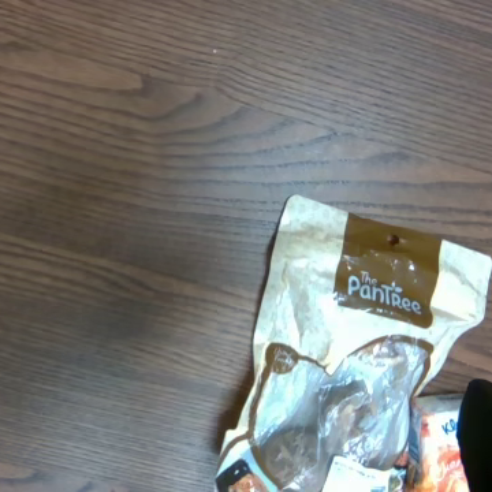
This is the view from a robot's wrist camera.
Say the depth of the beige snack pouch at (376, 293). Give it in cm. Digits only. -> 28.8
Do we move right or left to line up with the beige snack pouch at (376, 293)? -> right
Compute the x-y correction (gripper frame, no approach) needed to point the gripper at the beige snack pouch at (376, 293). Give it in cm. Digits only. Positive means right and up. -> [10.2, -8.1]
